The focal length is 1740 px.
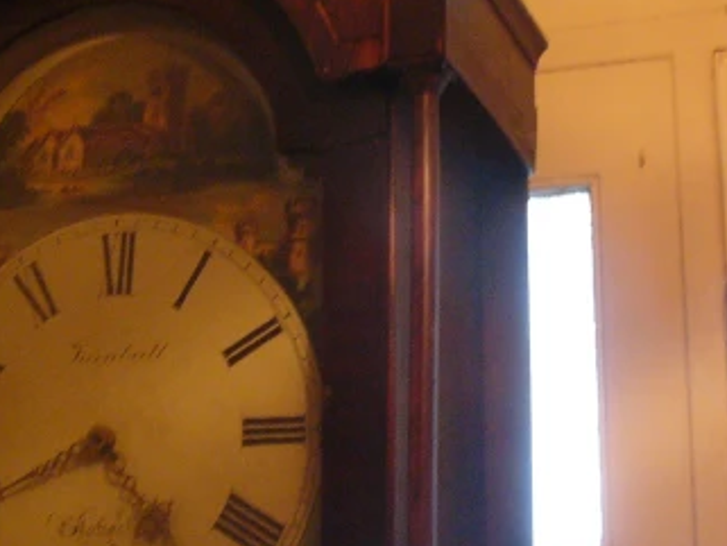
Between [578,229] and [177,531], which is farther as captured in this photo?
[578,229]

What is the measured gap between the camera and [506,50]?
1365 millimetres

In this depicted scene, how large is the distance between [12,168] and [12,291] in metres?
0.10

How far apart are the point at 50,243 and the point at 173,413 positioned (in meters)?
0.17

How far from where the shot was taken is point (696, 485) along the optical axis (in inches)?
59.7

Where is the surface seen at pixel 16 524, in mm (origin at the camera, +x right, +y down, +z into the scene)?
(-240, 174, 1226)

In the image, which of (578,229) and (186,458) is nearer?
(186,458)

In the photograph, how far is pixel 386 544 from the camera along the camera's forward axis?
1.11m

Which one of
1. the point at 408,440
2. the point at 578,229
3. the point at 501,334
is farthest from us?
the point at 578,229

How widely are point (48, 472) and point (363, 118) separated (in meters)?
0.33

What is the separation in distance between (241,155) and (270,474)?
23cm

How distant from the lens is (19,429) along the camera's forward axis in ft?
4.08

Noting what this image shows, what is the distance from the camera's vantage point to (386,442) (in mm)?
1129

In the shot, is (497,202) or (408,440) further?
(497,202)

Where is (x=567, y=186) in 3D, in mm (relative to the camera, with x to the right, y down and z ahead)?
(192, -81, 1627)

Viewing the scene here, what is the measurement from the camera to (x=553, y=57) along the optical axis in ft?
5.44

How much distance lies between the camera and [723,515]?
150 centimetres

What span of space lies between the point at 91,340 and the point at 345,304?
0.64ft

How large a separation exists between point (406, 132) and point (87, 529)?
0.35 m

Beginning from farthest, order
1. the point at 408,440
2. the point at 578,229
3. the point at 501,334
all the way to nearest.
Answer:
the point at 578,229 → the point at 501,334 → the point at 408,440

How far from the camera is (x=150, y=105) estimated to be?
1276mm

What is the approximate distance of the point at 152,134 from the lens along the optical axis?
1.27 meters

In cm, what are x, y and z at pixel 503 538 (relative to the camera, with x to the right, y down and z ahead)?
(11, 20, 132)
